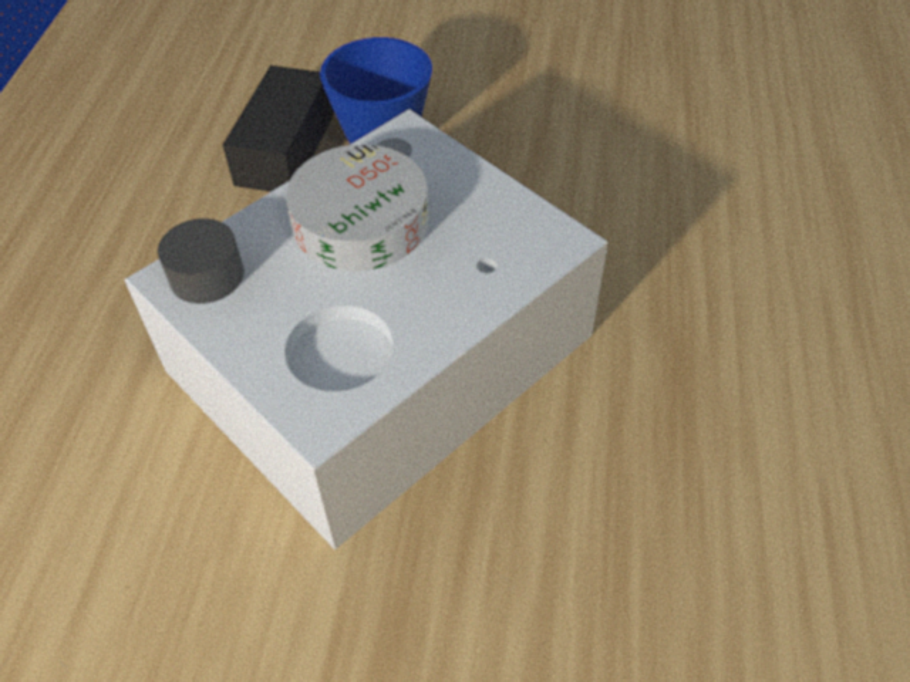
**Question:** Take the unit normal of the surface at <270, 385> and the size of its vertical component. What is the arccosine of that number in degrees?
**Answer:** ~0 deg

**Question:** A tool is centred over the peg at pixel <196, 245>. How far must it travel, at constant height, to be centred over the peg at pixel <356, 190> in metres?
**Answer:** ~0.063 m

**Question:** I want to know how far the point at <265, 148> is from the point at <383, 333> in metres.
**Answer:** ~0.151 m

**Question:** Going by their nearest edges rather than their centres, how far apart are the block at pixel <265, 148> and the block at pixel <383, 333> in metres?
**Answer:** ~0.049 m

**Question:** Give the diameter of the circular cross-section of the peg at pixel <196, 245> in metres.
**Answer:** ~0.028 m

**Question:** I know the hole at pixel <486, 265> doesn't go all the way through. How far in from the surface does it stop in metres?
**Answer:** ~0.006 m

